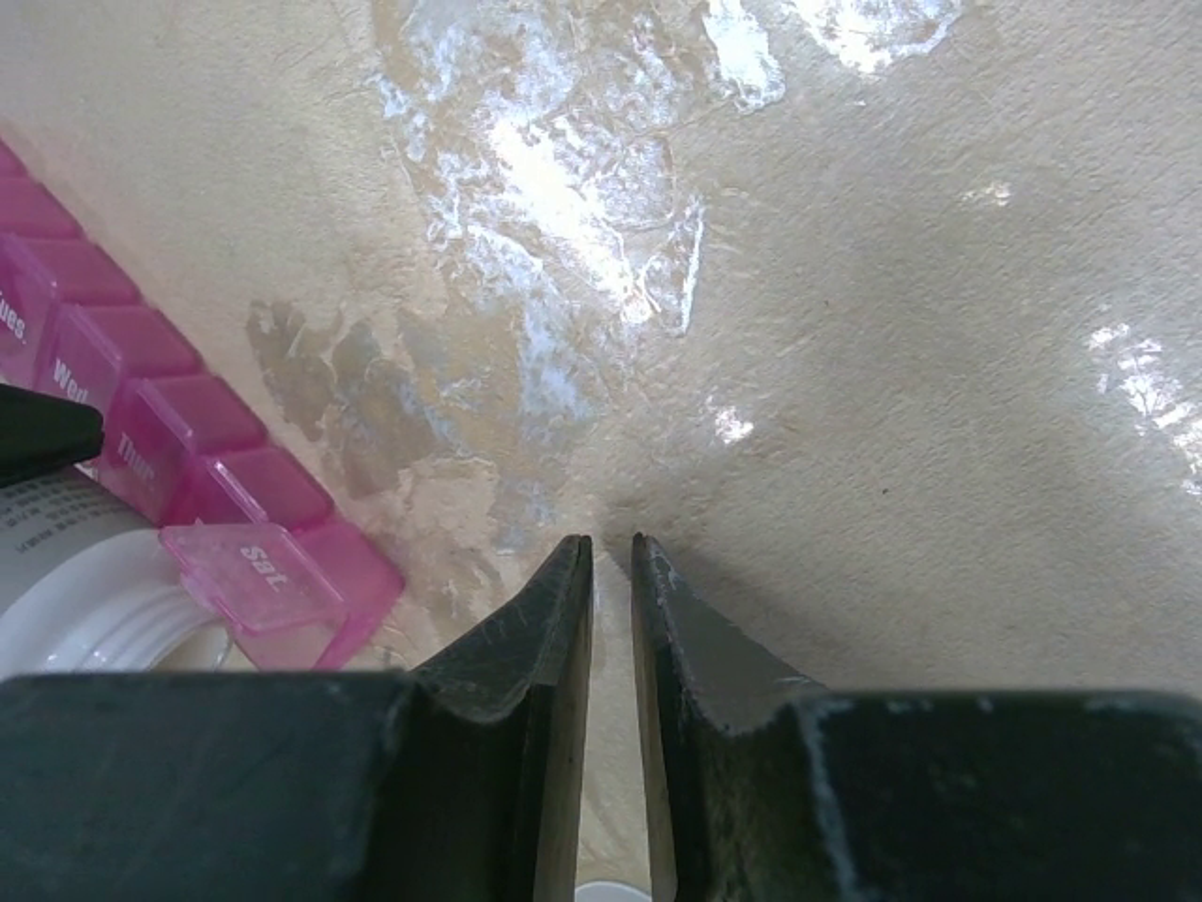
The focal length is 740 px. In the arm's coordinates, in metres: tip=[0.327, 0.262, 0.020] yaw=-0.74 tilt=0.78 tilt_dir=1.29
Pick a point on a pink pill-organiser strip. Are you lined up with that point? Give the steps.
Pink pill-organiser strip: pixel (190, 455)
Where the gripper would land if lowered vertically: (627, 538)
Gap right in the image ≈ -0.106 m
Gap up in the image ≈ 0.015 m
Image right, in the arm's axes = (cos(yaw), sin(yaw)) = (cos(-0.74), sin(-0.74)) = (0.738, -0.674)
Image up, in the arm's axes = (-sin(yaw), cos(yaw)) = (0.674, 0.738)
Move = gap right × image right + gap up × image up = -0.106 × (0.738, -0.674) + 0.015 × (0.674, 0.738) = (-0.068, 0.083) m
Target = tip + move = (0.327, 0.262) + (-0.068, 0.083) = (0.259, 0.345) m
Distance to move = √((-0.068)² + 0.083²) = 0.107 m
Lined up (within 0.02 m)? 0.107 ≥ 0.02, so no
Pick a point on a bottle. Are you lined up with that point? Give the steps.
Bottle: pixel (94, 600)
Where the gripper would land if lowered vertically: (627, 538)
Gap right in the image ≈ -0.092 m
Gap up in the image ≈ -0.009 m
Image right, in the arm's axes = (cos(yaw), sin(yaw)) = (cos(-0.74), sin(-0.74)) = (0.738, -0.674)
Image up, in the arm's axes = (-sin(yaw), cos(yaw)) = (0.674, 0.738)
Move = gap right × image right + gap up × image up = -0.092 × (0.738, -0.674) + (-0.009) × (0.674, 0.738) = (-0.074, 0.055) m
Target = tip + move = (0.327, 0.262) + (-0.074, 0.055) = (0.253, 0.317) m
Distance to move = √((-0.074)² + 0.055²) = 0.092 m
Lined up (within 0.02 m)? 0.092 ≥ 0.02, so no
